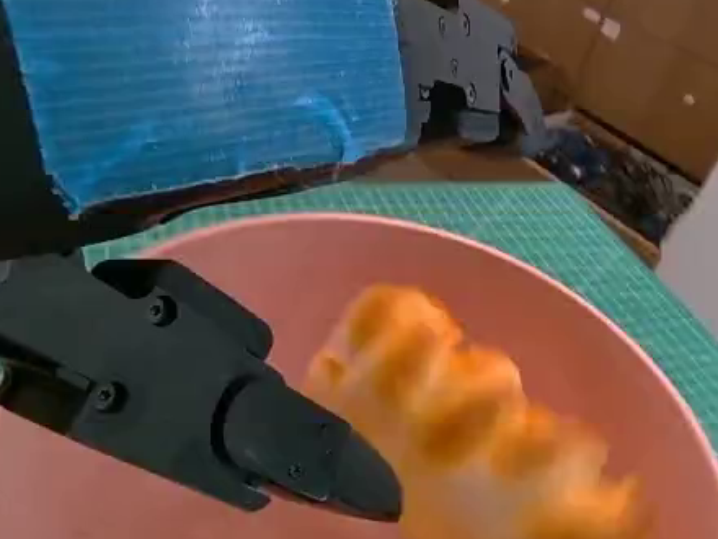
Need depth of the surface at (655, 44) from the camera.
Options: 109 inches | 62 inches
62 inches
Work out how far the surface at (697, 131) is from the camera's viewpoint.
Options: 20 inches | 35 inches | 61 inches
61 inches
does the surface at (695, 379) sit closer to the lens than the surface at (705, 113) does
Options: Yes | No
Yes
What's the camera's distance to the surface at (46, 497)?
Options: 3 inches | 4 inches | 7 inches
7 inches
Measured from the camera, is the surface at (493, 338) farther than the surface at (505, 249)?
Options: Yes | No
No
